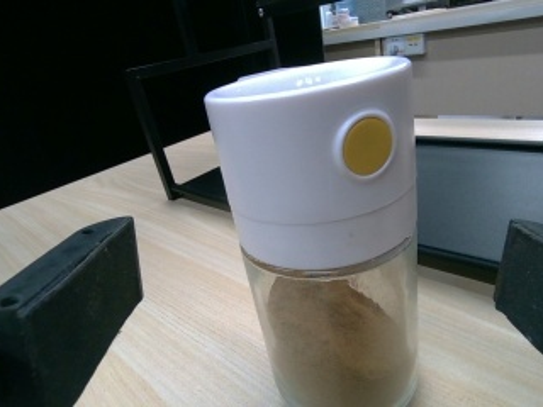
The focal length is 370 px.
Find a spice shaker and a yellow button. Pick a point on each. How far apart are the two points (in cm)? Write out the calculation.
Spice shaker: at (313, 122), depth ≈ 9.4 cm
Yellow button: at (367, 139), depth ≈ 9.8 cm
Gap in the image plane ≈ 1.5 cm
Depth gap = 9.8 - 9.4 = 0.4 cm
Distance = √(gap in the image plane² + depth gap²) = √(1.5² + 0.4²) = 1.6 cm
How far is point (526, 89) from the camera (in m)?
1.39
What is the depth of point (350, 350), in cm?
13.0
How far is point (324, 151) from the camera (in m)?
0.10
